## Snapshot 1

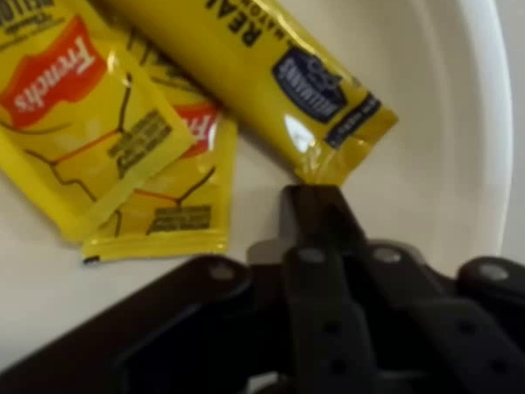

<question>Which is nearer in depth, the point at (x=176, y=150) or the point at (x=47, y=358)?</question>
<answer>point at (x=47, y=358)</answer>
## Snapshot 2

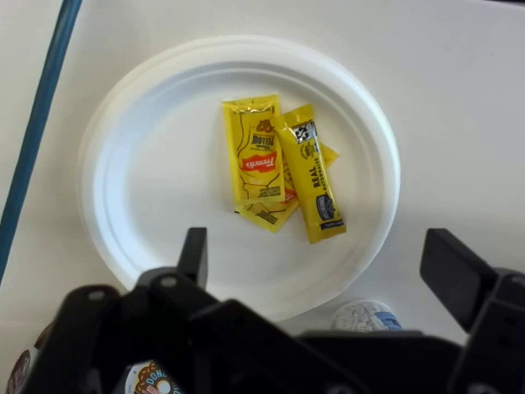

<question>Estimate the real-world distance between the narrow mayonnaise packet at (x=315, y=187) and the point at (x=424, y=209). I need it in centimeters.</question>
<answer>9.3</answer>
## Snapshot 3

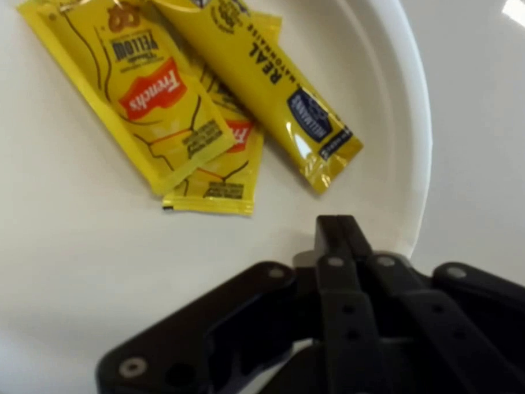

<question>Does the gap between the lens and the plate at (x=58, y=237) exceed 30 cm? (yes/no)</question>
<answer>No.</answer>
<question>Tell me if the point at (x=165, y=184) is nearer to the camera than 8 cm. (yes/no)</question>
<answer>No.</answer>
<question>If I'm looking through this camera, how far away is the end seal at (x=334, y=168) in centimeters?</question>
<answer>17.7</answer>
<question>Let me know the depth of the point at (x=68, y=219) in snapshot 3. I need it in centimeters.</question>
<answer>16.0</answer>
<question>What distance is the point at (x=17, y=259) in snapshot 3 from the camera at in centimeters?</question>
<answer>15.7</answer>
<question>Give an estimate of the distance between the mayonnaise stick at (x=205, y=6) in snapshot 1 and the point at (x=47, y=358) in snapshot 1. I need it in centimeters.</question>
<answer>8.0</answer>
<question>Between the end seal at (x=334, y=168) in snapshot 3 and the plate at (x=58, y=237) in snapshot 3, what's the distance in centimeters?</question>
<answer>11.3</answer>
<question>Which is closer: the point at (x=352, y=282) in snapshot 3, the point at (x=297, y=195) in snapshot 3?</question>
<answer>point at (x=352, y=282) in snapshot 3</answer>
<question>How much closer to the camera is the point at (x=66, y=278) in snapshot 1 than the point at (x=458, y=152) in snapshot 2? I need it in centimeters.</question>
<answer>14.3</answer>
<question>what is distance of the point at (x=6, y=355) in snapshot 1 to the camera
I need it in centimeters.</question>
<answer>15.4</answer>
